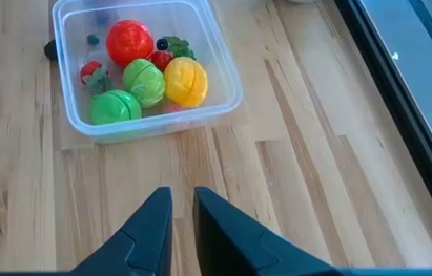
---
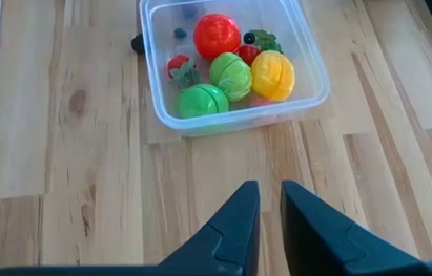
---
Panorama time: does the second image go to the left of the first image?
yes
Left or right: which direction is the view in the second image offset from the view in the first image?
left
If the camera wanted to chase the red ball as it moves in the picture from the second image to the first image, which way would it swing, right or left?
left
